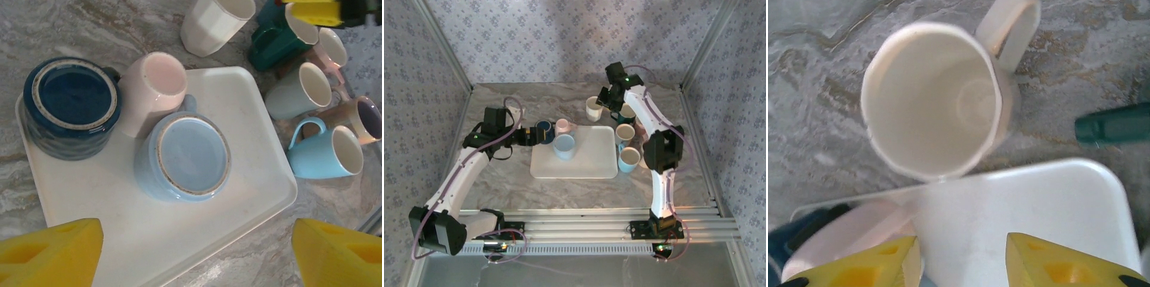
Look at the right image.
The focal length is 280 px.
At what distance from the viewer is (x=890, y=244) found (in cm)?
8.3

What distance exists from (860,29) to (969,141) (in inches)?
6.87

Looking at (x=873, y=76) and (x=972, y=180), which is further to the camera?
(x=972, y=180)

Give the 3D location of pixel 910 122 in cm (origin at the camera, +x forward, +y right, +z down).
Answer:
(17.9, -3.1, -1.4)

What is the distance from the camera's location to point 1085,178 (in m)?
0.22

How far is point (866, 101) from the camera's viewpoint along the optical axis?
16.3 centimetres

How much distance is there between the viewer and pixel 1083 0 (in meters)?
0.21

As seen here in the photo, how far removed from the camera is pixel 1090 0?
0.21 meters

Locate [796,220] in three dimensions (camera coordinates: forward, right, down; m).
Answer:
(0.303, -0.179, 0.085)

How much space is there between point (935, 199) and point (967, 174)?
45 mm

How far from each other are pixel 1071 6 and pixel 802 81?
11.88 inches

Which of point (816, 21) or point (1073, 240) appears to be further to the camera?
point (816, 21)

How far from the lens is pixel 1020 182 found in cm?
24.4

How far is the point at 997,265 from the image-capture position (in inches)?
10.37

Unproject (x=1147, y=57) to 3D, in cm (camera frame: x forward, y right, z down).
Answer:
(20.0, 13.8, -6.3)

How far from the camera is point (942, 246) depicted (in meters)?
0.28

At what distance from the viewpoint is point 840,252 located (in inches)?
8.59

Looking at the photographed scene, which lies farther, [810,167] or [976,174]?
[810,167]

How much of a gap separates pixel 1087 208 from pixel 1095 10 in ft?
0.51

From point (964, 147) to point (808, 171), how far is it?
0.25 m

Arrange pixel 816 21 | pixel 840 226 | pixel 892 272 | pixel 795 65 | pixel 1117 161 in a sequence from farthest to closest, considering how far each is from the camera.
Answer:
pixel 795 65, pixel 816 21, pixel 840 226, pixel 1117 161, pixel 892 272

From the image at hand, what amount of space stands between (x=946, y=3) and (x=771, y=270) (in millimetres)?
297

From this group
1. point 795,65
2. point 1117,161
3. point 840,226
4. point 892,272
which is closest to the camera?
point 892,272
